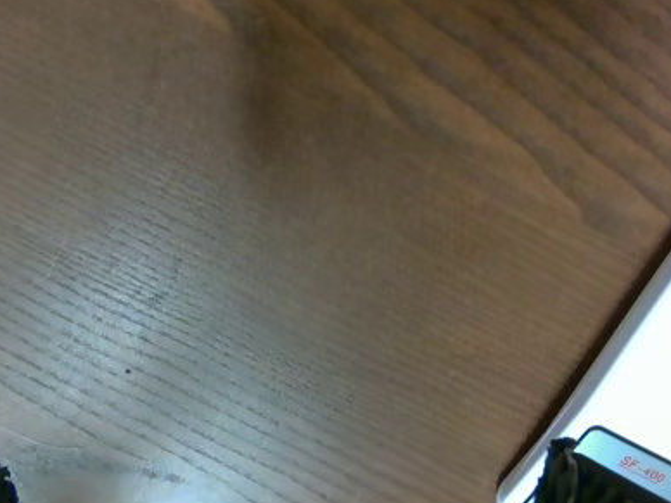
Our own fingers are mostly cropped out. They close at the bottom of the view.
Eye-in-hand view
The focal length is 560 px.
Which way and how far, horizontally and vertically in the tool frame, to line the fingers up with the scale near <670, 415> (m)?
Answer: Right by 0.164 m, then down by 0.076 m.
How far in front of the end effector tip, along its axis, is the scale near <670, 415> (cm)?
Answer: Approx. 11.3 cm.
